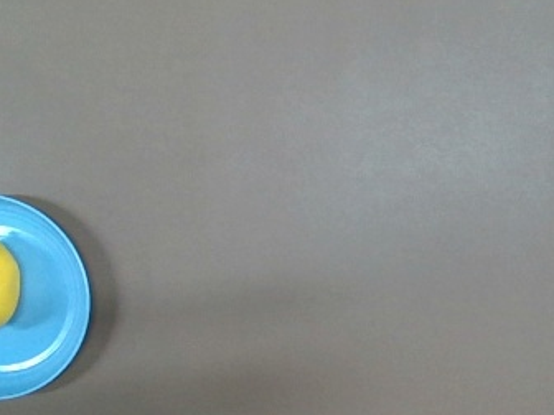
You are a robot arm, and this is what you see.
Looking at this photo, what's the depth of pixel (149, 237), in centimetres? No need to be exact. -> approximately 63 cm
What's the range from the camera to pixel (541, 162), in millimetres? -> approximately 600 mm
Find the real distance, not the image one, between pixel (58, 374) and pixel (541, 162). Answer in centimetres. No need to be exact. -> approximately 51 cm
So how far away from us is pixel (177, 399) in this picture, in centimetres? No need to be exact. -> approximately 63 cm
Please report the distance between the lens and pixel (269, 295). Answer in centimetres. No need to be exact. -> approximately 62 cm
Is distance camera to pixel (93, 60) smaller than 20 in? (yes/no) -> no
